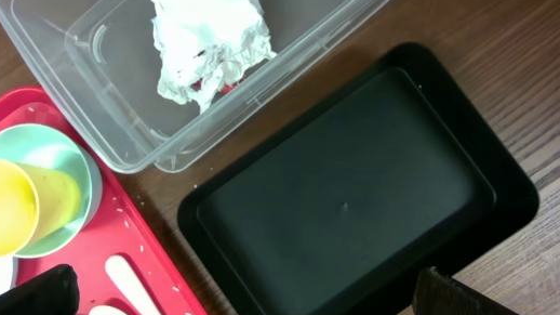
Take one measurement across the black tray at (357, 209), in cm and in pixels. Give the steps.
Actual size: about 27.7 cm
Opposite edges: (228, 300), (483, 120)
Size in pixels = sqrt((483 - 228)^2 + (300 - 120)^2) = 312 px
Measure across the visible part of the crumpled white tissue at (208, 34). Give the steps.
Actual size: about 10.4 cm
Opposite edges: (154, 39), (268, 30)
Size in pixels = sqrt((268 - 154)^2 + (39 - 30)^2) = 114 px
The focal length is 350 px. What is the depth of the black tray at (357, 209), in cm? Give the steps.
Distance = focal length * actual size / size in pixels = 350 * 27.7 / 312 = 31.1 cm
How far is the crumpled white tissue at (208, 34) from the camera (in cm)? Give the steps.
Distance = focal length * actual size / size in pixels = 350 * 10.4 / 114 = 31.9 cm
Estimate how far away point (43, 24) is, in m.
0.309
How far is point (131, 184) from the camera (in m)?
0.357
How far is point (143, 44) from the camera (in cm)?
35.6
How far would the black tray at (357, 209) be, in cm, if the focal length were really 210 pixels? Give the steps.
Distance = focal length * actual size / size in pixels = 210 * 27.7 / 312 = 18.6 cm
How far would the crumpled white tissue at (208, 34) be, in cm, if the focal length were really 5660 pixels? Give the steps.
Distance = focal length * actual size / size in pixels = 5660 * 10.4 / 114 = 516.4 cm
